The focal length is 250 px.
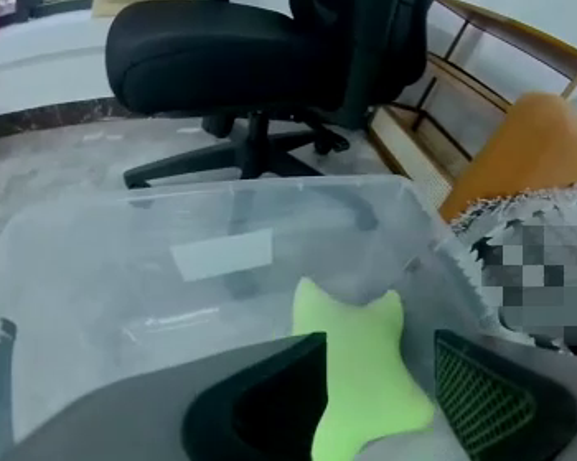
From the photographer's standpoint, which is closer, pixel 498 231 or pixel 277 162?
pixel 498 231

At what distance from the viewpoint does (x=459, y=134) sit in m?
0.912

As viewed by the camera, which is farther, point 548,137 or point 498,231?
point 498,231

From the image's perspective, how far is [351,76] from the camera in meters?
0.278

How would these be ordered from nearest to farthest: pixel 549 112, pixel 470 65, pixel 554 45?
pixel 549 112 → pixel 554 45 → pixel 470 65

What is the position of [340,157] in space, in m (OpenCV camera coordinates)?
(0.193, -0.290, 0.947)

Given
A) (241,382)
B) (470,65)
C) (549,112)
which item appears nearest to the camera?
(241,382)

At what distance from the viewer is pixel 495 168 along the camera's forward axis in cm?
26.8

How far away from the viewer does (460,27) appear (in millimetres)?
673

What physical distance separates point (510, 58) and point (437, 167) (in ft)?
1.799

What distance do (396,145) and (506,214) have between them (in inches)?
28.55

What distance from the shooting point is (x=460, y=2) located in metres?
0.462

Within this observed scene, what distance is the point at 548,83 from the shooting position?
0.453 meters

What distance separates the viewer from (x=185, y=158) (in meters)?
0.630

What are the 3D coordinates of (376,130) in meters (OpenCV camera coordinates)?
(0.364, -0.441, 0.989)

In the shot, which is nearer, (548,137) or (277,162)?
(548,137)

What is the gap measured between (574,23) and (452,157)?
0.762 m

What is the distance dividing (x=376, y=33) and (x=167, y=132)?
33.48 inches

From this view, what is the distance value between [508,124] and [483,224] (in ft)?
0.510

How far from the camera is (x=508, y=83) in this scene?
1.949ft

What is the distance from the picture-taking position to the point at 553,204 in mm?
238

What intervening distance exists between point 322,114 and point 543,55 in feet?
2.499

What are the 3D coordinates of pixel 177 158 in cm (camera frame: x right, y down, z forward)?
(-28.3, -17.1, 62.9)
